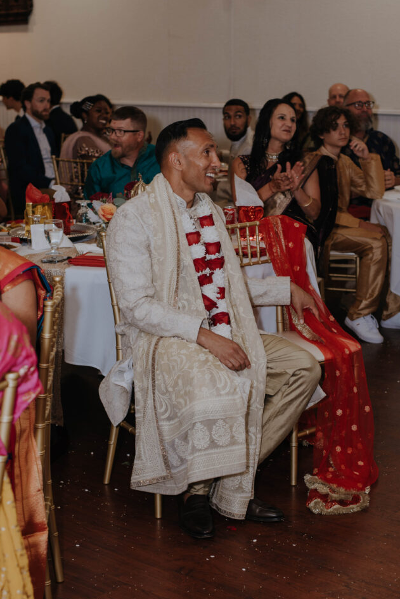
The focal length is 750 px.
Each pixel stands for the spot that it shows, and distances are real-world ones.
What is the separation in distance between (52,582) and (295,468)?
3.23ft

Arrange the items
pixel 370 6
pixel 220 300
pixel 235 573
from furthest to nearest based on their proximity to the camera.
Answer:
pixel 370 6 > pixel 220 300 > pixel 235 573

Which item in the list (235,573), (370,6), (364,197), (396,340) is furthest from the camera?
(370,6)

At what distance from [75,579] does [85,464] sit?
78 centimetres

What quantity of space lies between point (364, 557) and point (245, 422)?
0.56m

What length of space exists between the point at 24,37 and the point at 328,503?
27.3ft

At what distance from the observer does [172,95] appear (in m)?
8.15

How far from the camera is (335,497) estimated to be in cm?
263

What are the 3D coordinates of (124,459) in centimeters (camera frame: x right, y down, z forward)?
(-31, 65, 303)

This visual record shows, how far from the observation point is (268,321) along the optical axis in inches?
127

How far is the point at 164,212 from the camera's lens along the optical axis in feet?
8.47

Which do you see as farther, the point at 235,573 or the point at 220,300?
the point at 220,300

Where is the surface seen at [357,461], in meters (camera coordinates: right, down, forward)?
(0.57, 0.59, 2.73)

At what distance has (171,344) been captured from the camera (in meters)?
2.45

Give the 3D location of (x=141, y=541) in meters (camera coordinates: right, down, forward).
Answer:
(-0.19, 0.79, 2.43)

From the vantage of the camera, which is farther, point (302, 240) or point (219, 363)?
point (302, 240)

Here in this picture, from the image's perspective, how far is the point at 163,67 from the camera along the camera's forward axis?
815 centimetres

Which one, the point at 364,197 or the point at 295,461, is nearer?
the point at 295,461

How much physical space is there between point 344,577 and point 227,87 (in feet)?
20.6

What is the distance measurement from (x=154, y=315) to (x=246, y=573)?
0.85 meters

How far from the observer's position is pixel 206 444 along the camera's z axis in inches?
91.0

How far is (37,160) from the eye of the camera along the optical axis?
21.1 feet

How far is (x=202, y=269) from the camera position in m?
2.67
